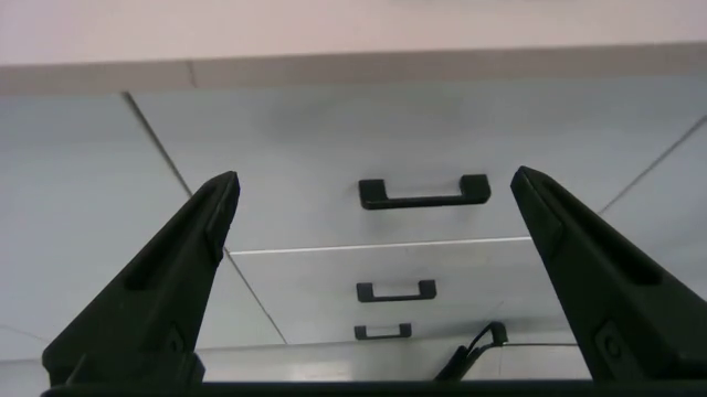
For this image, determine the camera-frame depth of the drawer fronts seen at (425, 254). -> 40.4 centimetres
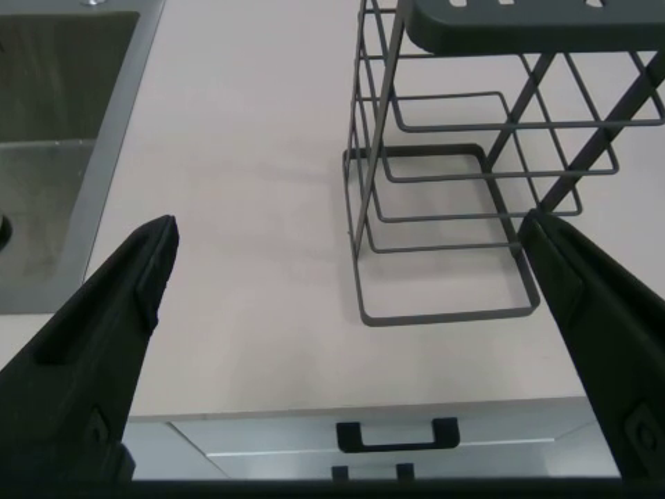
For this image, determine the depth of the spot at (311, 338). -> 29.2 centimetres
